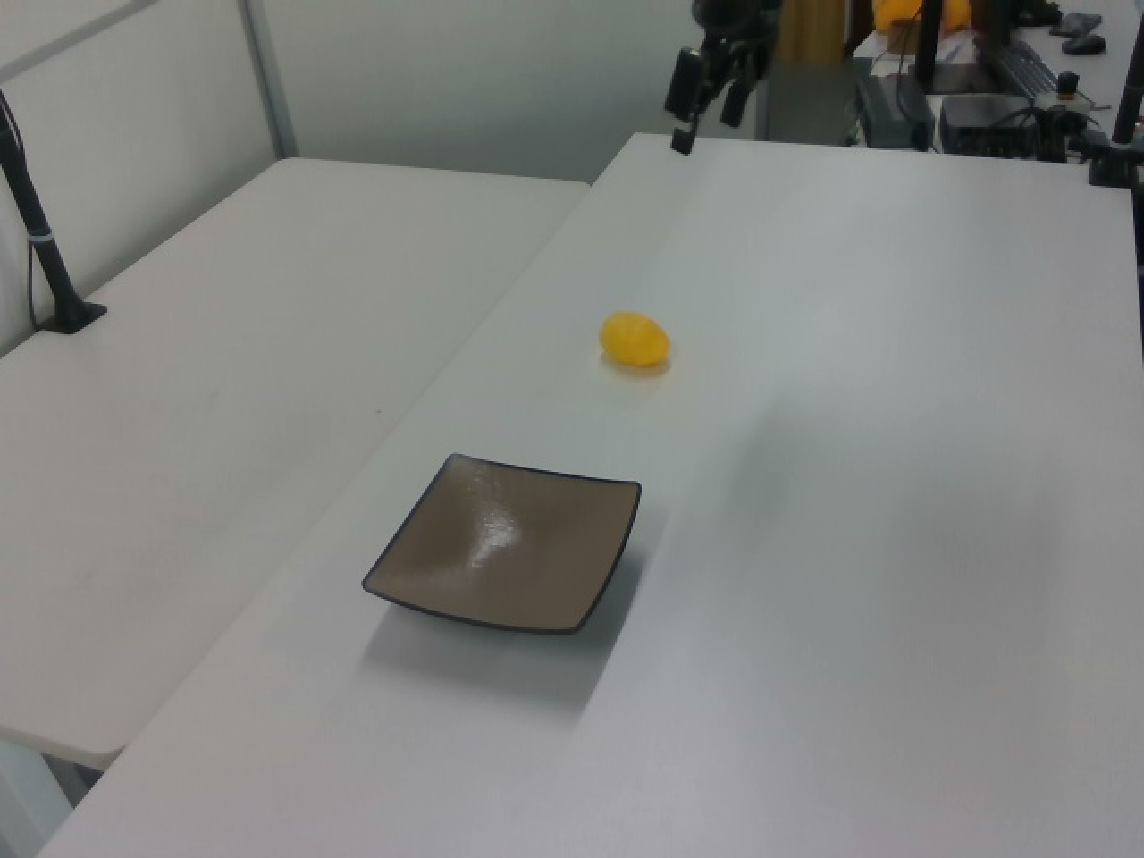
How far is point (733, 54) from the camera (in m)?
1.033
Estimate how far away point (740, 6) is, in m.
0.979
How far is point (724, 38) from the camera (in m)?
1.001
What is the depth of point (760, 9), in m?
0.982
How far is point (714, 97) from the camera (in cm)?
103.5
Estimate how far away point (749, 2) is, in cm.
97.6
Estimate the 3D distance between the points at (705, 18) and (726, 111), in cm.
13.8
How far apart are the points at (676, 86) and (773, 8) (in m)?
0.109
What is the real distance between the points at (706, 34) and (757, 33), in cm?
4.6
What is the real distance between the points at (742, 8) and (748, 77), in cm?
10.3
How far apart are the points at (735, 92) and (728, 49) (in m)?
0.096
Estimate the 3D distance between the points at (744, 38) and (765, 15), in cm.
2.7
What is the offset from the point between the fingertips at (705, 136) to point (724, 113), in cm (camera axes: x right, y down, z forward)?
2.3, -3.1, 2.5
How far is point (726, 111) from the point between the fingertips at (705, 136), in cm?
4.6
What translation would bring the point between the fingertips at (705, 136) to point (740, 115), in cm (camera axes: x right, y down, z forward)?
3.8, -2.6, 1.4
